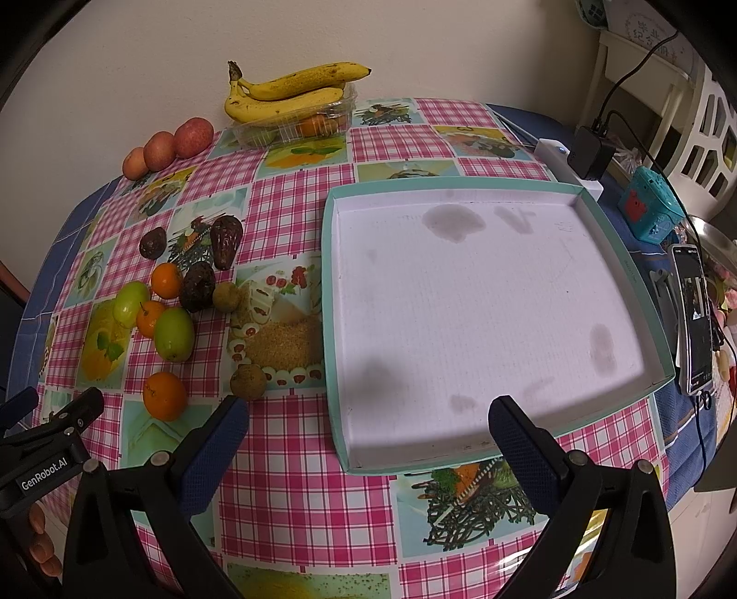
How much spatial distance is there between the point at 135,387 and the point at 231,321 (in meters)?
0.121

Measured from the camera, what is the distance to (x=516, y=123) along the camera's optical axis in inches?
13.90

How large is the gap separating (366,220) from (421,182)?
0.063 m

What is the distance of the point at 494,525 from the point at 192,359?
256mm

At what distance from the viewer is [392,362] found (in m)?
0.187

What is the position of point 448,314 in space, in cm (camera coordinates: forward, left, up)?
(20.0, -5.9, 0.1)

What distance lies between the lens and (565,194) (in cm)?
23.7

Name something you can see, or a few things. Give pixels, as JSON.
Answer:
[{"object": "tray", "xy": [417, 463]}, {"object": "clear plastic box", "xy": [299, 126]}]

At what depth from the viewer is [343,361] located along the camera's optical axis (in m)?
0.190

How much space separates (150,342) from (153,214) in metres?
0.211

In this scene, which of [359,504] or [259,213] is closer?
[359,504]

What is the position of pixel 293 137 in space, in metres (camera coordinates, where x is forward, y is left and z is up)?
(0.328, 0.103, 0.250)

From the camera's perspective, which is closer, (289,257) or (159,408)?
(159,408)

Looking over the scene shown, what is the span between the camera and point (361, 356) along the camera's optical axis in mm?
191

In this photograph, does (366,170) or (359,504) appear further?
(366,170)

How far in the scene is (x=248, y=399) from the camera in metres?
0.172

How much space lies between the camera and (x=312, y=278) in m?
0.226

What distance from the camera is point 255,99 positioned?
296 mm
